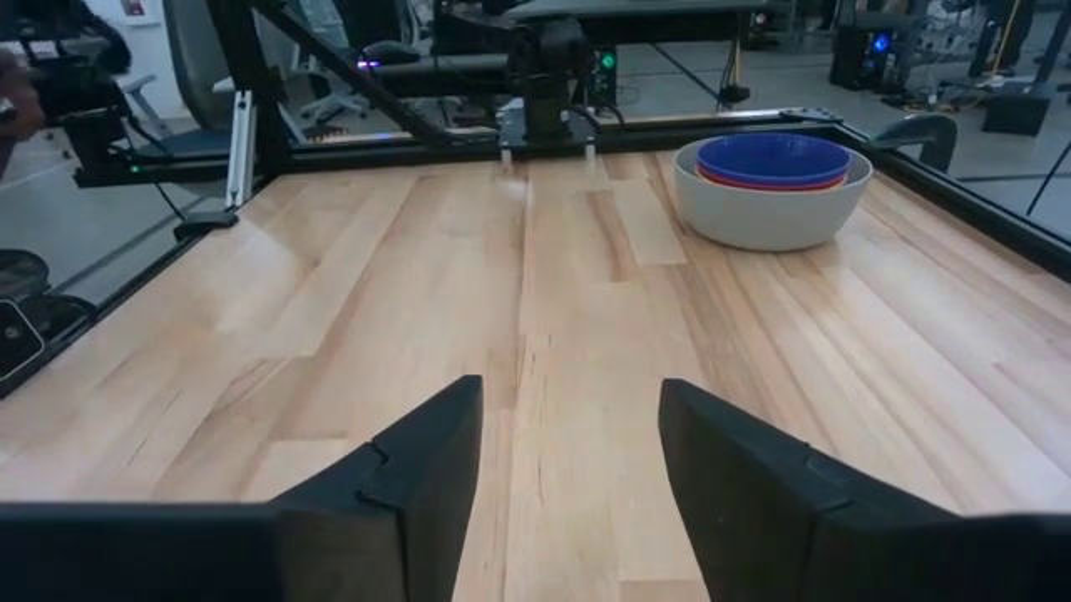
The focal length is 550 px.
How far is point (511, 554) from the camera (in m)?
0.234
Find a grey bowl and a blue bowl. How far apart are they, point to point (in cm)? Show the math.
Grey bowl: at (757, 219), depth ≈ 43.0 cm
Blue bowl: at (760, 159), depth ≈ 50.3 cm
Gap across the image ≈ 7.5 cm
Depth gap = 50.3 − 43.0 = 7.3 cm
Straight-line distance = √(gap across the image² + depth gap²) = √(7.5² + 7.3²) = 10.5 cm
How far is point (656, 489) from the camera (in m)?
0.259
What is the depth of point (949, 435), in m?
0.277
